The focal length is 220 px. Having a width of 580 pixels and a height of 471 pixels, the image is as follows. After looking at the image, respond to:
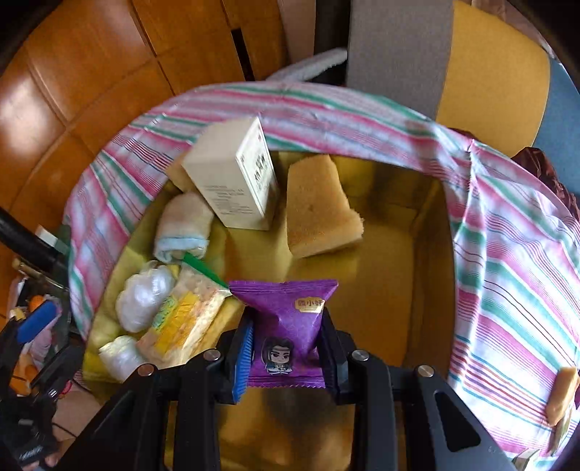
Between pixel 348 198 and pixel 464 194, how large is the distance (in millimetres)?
138

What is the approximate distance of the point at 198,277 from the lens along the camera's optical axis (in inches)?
7.00

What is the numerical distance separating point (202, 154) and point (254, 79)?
1.058 m

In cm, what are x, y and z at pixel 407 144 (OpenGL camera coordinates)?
(16.8, 14.9, -24.6)

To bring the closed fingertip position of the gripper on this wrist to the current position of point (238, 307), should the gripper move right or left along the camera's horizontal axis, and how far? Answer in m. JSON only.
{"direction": "left", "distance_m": 0.042}

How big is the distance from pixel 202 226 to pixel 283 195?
0.091 metres

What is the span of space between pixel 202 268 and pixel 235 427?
14.3 cm

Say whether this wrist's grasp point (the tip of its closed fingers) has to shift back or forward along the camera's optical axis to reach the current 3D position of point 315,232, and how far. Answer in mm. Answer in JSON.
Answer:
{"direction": "forward", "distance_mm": 30}

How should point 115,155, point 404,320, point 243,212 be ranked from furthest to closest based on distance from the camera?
point 115,155 → point 243,212 → point 404,320

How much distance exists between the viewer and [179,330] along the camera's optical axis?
15.7 cm

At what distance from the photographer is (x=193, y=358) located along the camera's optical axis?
73mm

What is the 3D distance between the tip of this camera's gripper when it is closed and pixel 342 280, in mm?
73

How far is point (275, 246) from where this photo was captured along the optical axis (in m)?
0.210

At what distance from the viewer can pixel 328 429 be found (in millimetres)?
130

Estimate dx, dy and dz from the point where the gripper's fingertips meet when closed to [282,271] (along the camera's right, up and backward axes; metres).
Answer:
(-0.003, 0.020, -0.068)

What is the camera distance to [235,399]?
0.212 ft

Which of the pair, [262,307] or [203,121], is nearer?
[262,307]

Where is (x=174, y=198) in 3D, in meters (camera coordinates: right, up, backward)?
(-0.117, 0.057, -0.209)

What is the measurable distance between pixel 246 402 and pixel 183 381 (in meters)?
0.119

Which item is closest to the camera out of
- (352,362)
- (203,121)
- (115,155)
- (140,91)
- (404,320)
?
(352,362)

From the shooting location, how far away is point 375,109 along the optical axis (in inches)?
11.21

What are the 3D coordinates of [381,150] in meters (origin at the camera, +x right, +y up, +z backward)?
(0.124, 0.132, -0.246)

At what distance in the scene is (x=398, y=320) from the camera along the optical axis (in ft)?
0.521

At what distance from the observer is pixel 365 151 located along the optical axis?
0.819ft

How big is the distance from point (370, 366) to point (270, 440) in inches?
5.19

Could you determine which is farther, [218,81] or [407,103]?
[218,81]

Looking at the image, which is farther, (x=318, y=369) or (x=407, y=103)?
(x=407, y=103)
